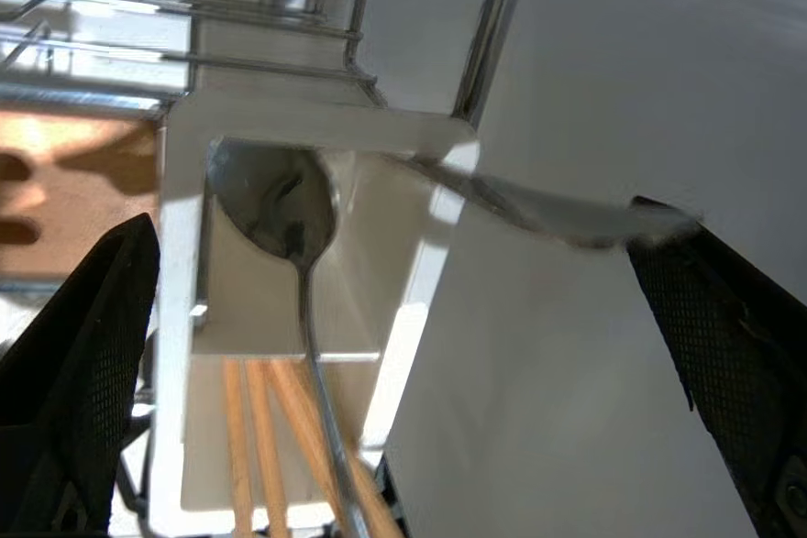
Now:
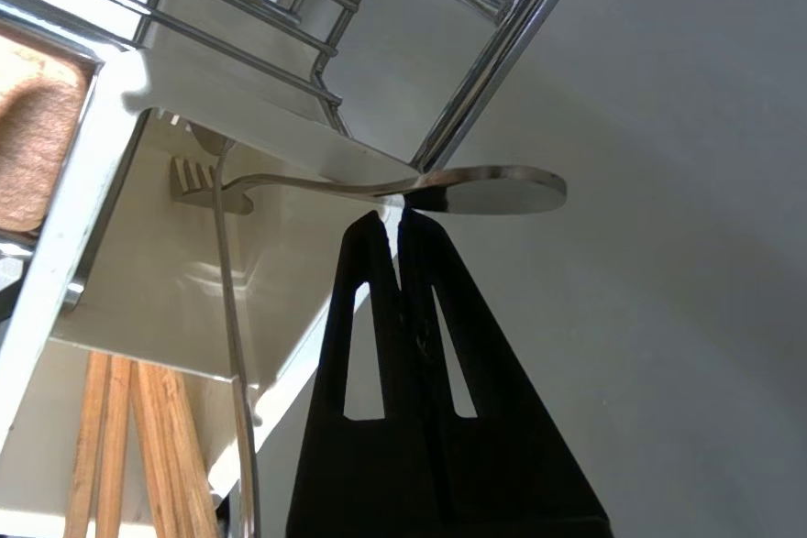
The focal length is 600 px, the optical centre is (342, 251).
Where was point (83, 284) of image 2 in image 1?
[205, 304]
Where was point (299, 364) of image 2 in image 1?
[408, 325]
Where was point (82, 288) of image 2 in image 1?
[205, 307]
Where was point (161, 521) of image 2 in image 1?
[331, 493]
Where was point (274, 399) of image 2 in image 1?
[395, 363]
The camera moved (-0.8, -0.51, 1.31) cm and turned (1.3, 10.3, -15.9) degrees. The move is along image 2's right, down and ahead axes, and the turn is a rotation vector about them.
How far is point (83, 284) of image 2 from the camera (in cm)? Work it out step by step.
In image 1: (205, 304)
Lens distortion: small
Without the rotation = (205, 304) rotated by (-1.3, -10.3, 15.9) degrees = (74, 264)
Parallax in y = 264 - 284 = -20 px
Pixels from centre = 264 - 251 = 13 px
Depth = (focal length × move down - pixels from centre × move ahead) / parallax = (600 × (-0.51) - 13 × 1.31) / (-20) = (-306 - 17.03) / (-20) = -323.03 / (-20) = 16.2 cm
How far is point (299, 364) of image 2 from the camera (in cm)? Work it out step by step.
In image 1: (408, 325)
Lens distortion: small
Without the rotation = (408, 325) rotated by (-1.3, -10.3, 15.9) degrees = (276, 339)
Parallax in y = 339 - 364 = -25 px
Pixels from centre = 339 - 251 = 88 px
Depth = (focal length × move down - pixels from centre × move ahead) / parallax = (600 × (-0.51) - 88 × 1.31) / (-25) = (-306 - 115.28) / (-25) = -421.28 / (-25) = 16.9 cm
